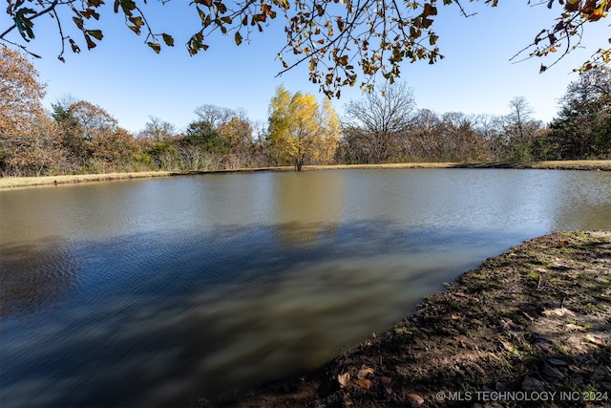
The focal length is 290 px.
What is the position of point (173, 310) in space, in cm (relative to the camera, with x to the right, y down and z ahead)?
(-146, 117, 321)

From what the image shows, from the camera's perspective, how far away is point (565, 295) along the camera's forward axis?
8.75 feet

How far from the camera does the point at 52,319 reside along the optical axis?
312 cm

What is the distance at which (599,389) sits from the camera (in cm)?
158

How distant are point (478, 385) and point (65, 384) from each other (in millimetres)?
2921

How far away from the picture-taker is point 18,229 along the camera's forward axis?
7203 millimetres

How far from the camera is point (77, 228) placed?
7.08 meters

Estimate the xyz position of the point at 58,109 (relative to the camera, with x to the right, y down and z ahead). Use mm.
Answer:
(-22040, -8441, 26016)

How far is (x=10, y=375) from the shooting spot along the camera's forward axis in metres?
2.35

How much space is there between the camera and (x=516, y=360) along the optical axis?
1.90 m

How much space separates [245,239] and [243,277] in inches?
72.7

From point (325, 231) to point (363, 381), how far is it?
14.0 ft

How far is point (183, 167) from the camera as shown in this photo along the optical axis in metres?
30.5

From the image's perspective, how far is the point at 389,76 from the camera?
295cm

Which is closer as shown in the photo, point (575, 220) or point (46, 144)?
point (575, 220)

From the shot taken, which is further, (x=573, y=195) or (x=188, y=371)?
(x=573, y=195)

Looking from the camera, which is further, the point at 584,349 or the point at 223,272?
the point at 223,272

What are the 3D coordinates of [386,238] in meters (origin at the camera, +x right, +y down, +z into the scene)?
(1.52, 0.65, 5.49)

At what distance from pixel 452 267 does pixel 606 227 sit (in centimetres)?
382

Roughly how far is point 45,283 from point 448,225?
703 centimetres

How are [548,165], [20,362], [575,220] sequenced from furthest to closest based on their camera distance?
[548,165], [575,220], [20,362]

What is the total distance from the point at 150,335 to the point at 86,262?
3.01 m

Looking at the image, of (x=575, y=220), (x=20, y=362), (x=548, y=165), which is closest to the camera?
(x=20, y=362)
